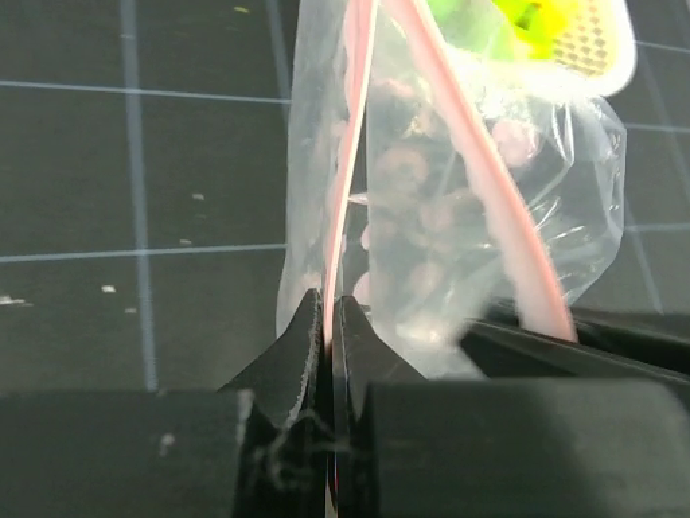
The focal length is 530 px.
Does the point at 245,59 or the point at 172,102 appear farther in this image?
the point at 245,59

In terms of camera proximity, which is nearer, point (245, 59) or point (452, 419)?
point (452, 419)

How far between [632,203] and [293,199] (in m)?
0.335

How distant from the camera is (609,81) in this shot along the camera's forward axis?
15.23 inches

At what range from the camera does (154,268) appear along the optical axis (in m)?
0.306

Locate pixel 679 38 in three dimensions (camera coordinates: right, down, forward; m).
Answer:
(0.398, -0.262, 0.616)

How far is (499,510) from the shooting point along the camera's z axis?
0.099 feet

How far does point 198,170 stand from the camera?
0.335 m

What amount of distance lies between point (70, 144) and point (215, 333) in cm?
14.0

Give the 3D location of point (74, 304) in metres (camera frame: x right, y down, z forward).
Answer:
(-0.146, 0.025, 0.284)

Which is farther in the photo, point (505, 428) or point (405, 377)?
point (405, 377)

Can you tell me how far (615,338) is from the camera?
13.7 cm

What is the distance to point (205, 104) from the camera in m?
0.349

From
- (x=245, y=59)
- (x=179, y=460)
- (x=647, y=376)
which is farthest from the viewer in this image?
(x=245, y=59)

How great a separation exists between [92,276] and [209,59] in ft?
0.555

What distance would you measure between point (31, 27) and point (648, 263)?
0.515m

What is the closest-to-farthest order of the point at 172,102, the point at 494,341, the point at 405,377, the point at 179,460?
the point at 179,460
the point at 405,377
the point at 494,341
the point at 172,102

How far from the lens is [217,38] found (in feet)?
1.207

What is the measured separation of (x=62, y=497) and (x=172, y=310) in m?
0.286

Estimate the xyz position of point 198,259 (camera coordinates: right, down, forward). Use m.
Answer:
(-0.088, 0.000, 0.318)

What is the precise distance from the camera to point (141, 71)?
33.8 cm

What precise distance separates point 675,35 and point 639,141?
19.9cm

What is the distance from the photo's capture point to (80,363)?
278 millimetres
